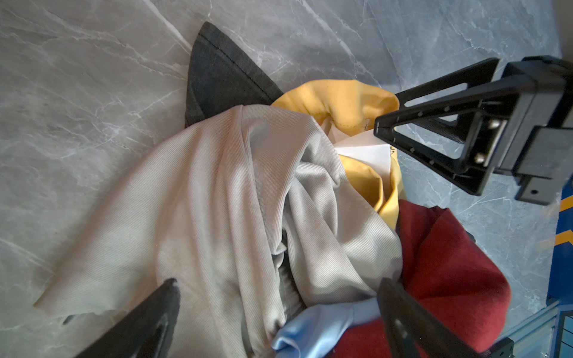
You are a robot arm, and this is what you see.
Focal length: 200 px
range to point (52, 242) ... 16.6 centimeters
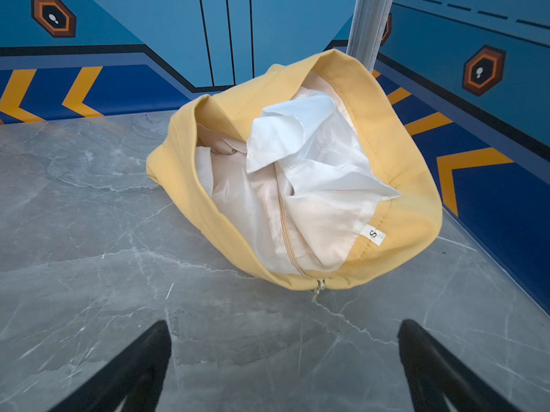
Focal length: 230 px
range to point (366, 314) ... 17.8 centimeters
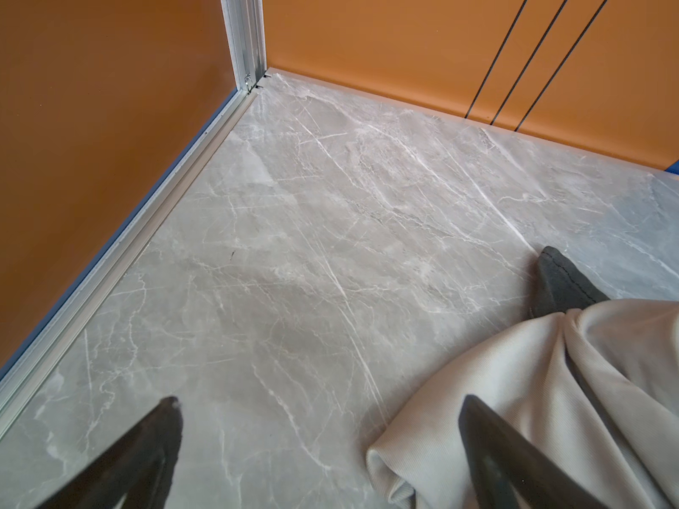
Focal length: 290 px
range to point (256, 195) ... 29.3 centimeters
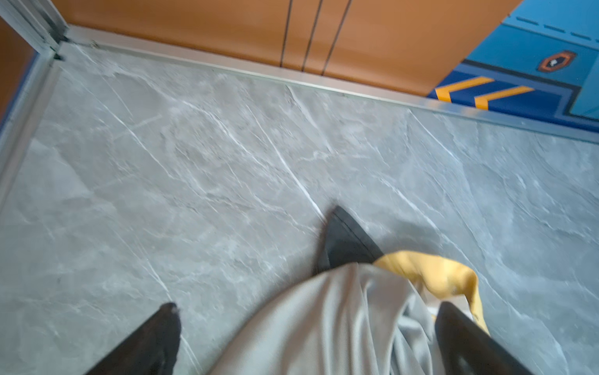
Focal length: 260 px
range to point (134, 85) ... 36.4 centimeters
